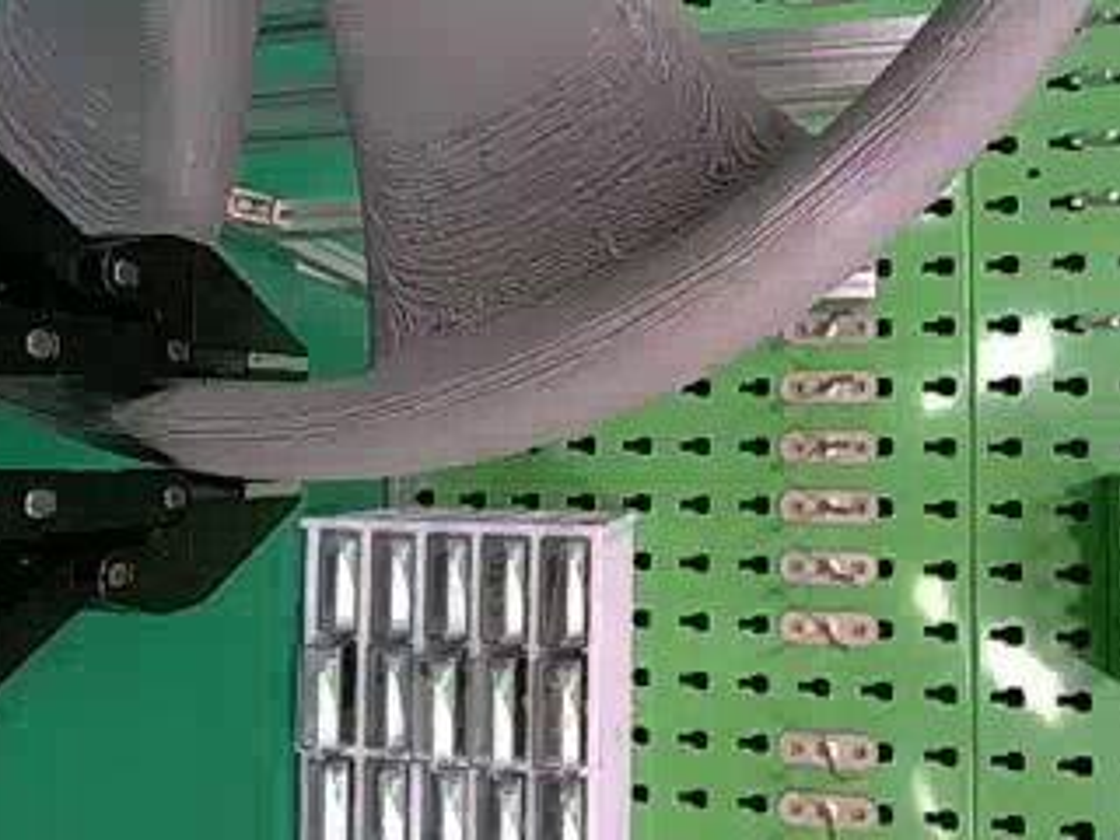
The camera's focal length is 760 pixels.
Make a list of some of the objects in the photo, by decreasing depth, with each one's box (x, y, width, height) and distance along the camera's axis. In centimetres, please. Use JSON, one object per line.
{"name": "silver metal part", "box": [780, 371, 98, 35], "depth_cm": 63.3}
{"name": "silver metal part", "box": [780, 430, 98, 36], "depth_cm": 63.1}
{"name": "silver metal part", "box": [780, 304, 95, 42], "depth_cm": 62.8}
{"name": "silver metal part", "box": [780, 490, 98, 35], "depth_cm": 62.7}
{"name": "silver metal part", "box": [780, 550, 98, 38], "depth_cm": 62.5}
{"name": "silver metal part", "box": [780, 612, 98, 36], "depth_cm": 62.1}
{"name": "silver metal part", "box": [780, 732, 98, 42], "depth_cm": 61.3}
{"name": "silver metal part", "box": [318, 532, 42, 105], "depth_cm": 54.4}
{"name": "silver metal part", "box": [371, 532, 45, 108], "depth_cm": 53.1}
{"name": "silver metal part", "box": [368, 648, 45, 104], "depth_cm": 52.0}
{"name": "silver metal part", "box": [424, 536, 48, 108], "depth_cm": 52.0}
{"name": "silver metal part", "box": [480, 536, 48, 108], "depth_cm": 51.3}
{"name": "silver metal part", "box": [539, 539, 53, 105], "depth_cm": 50.5}
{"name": "silver metal part", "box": [416, 654, 53, 106], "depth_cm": 50.1}
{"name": "silver metal part", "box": [536, 658, 52, 112], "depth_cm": 49.5}

